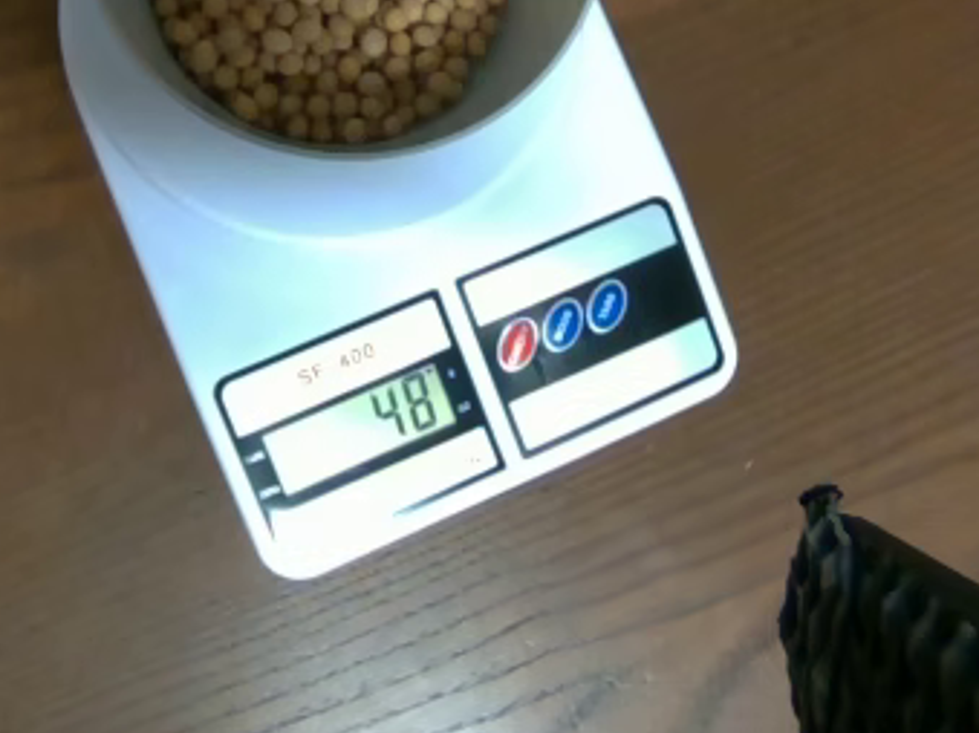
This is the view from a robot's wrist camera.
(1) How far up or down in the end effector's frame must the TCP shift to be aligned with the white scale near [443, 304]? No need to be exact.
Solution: 0.06 m down.
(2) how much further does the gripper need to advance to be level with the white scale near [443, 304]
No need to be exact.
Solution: ~0.16 m.
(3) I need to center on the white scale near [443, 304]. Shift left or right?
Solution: Right.
